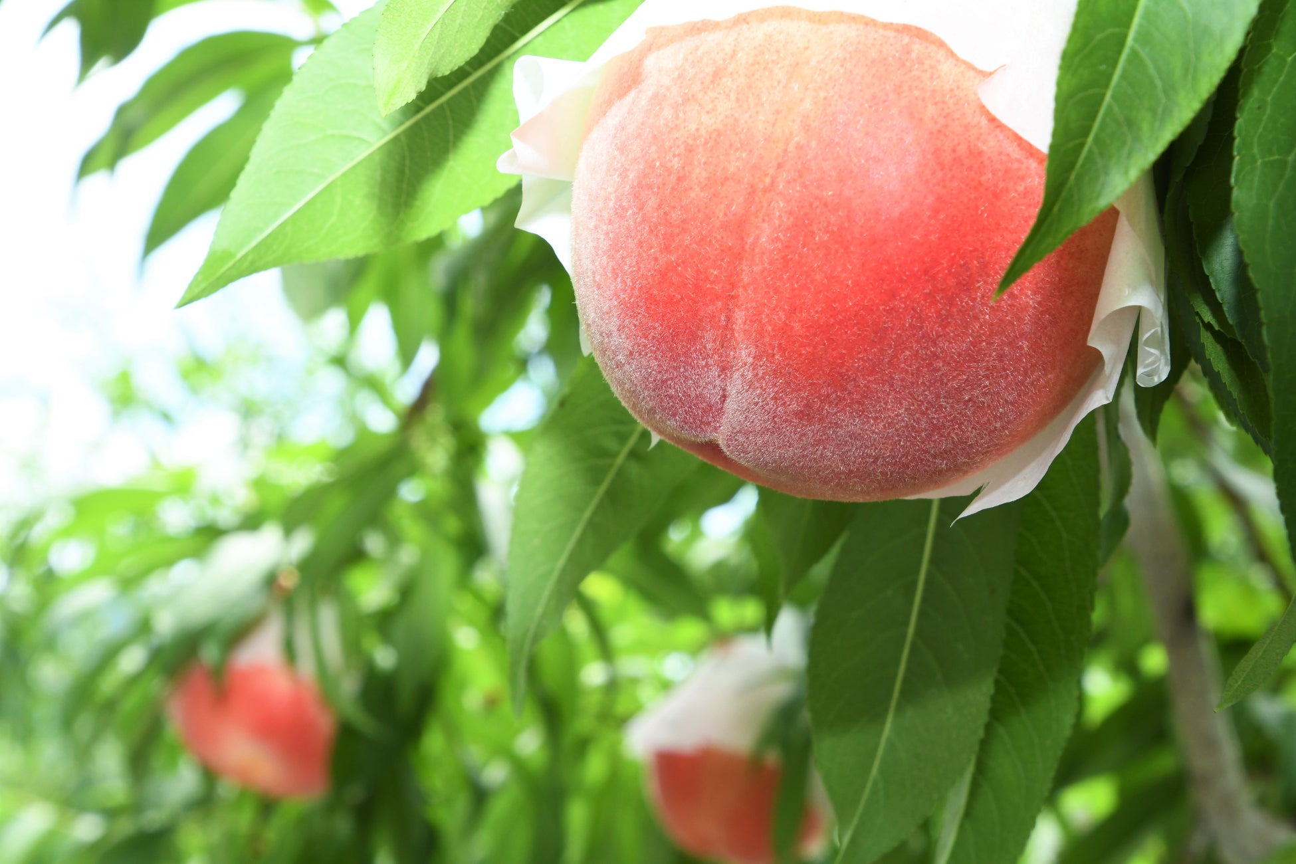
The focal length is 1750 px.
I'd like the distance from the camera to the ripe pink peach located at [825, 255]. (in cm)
27.3 centimeters
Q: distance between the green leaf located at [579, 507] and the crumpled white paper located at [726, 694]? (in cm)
35.1 centimeters
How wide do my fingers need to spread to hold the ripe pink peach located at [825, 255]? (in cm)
8.8 centimeters
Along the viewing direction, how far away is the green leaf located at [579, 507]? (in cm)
36.8 centimeters
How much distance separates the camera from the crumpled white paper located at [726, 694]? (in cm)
70.4 centimeters
